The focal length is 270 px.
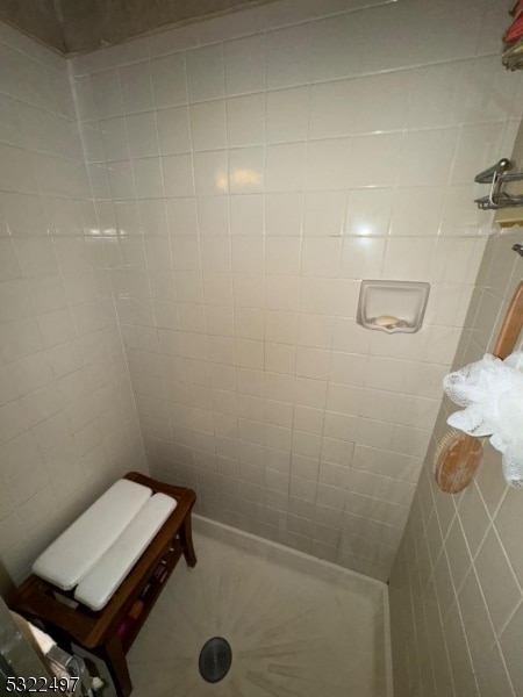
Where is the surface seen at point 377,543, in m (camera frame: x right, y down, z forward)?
(0.54, 0.92, 1.26)

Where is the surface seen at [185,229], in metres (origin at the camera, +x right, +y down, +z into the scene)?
(-0.29, -0.45, 1.01)

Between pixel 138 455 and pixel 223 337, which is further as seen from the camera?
pixel 138 455

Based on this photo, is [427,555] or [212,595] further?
[212,595]

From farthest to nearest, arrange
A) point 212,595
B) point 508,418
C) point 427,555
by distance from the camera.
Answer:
point 212,595 → point 427,555 → point 508,418

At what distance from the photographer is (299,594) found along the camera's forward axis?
1344 mm

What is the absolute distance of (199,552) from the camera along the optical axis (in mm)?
1528

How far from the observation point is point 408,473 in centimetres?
107

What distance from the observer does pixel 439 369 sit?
91 centimetres

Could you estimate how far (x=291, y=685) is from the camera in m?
1.07

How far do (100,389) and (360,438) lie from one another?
117 centimetres

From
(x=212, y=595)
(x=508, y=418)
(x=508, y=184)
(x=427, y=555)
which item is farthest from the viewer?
(x=212, y=595)

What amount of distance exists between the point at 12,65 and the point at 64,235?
47 centimetres

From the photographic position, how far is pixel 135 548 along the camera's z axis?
101cm

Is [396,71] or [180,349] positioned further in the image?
[180,349]

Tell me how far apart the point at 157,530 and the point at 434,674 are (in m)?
0.98

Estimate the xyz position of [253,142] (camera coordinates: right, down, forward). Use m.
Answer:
(-0.02, -0.65, 0.84)

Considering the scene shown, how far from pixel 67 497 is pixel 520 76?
197 centimetres

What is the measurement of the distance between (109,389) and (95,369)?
0.13 metres

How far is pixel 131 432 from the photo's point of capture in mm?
1446

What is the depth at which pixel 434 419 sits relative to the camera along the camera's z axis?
97 centimetres

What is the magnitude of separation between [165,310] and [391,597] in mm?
1660

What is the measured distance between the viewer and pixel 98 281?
1.16m
